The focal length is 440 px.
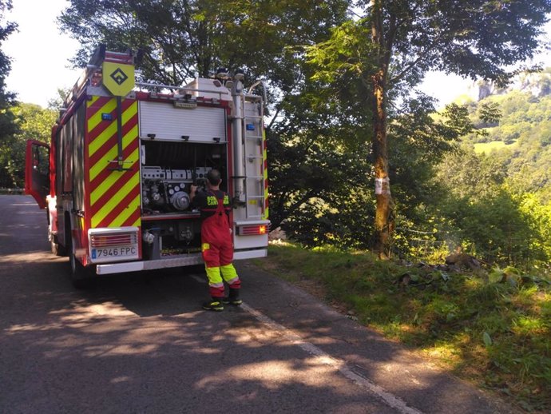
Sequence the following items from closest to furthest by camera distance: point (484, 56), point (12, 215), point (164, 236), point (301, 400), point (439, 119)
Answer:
point (301, 400)
point (164, 236)
point (484, 56)
point (439, 119)
point (12, 215)

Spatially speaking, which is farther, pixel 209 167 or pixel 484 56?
pixel 484 56

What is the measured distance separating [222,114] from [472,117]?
30.9ft

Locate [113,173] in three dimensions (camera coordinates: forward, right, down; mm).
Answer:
(5477, -2020, -414)

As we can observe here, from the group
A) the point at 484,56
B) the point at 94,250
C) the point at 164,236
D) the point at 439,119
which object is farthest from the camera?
the point at 439,119

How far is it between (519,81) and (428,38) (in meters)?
2.22

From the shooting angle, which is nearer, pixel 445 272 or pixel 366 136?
pixel 445 272

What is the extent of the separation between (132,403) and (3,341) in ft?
6.71

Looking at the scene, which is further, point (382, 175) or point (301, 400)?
point (382, 175)

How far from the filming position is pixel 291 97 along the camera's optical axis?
11.8 meters

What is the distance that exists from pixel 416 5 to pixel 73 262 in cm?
777

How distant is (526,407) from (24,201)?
34354 mm

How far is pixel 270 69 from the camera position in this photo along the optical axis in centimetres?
1296

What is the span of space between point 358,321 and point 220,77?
3979 millimetres

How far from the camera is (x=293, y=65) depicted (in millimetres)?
11430

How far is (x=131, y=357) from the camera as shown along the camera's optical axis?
402cm

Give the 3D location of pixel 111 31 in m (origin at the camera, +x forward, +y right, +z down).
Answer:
(15.01, -5.62, -6.00)

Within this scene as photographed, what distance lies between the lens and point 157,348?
14.0 feet

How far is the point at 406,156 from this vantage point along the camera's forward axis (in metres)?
14.0

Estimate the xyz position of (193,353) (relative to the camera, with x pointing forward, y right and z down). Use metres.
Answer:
(4.14, -0.77, 1.38)

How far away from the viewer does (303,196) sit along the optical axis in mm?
13320

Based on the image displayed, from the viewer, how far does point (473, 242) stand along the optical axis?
19219 mm

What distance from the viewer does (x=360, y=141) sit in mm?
10727
